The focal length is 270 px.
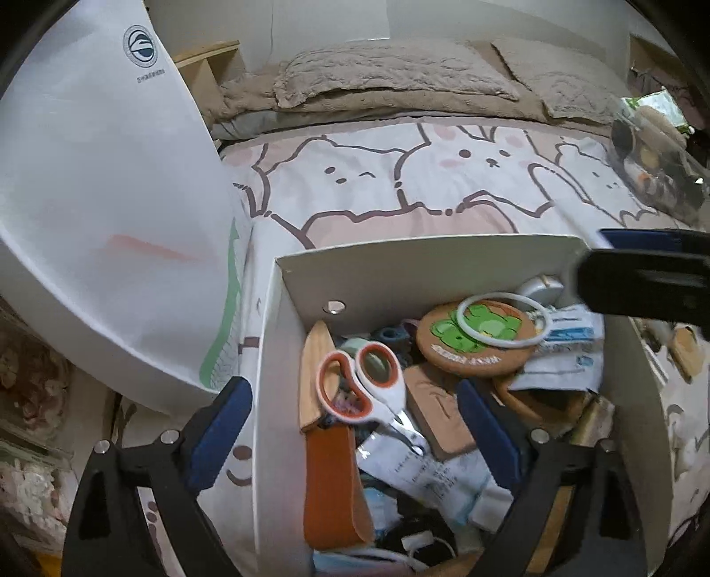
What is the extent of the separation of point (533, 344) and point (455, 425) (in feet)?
0.260

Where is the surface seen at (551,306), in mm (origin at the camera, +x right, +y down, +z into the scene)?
(196, 1, 217)

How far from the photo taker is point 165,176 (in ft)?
0.482

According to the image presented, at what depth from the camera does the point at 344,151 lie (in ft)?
1.516

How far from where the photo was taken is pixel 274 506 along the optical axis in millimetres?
111

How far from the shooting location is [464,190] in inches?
15.03

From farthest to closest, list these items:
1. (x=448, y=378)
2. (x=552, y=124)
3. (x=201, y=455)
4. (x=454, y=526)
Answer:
(x=552, y=124) > (x=448, y=378) > (x=454, y=526) > (x=201, y=455)

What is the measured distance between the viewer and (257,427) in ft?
0.390

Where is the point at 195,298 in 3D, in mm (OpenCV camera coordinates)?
(-123, -5, 189)

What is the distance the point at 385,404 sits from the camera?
177 mm

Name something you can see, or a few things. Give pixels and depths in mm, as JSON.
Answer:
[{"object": "scissors", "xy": [366, 391], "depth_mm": 182}]

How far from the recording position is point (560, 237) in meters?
0.178

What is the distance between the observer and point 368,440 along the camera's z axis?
0.576 feet

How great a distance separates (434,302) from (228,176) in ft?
0.909

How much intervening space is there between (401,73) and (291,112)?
0.299 metres

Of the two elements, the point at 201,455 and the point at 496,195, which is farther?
the point at 496,195

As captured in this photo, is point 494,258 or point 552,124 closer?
point 494,258

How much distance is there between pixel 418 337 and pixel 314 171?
0.364m
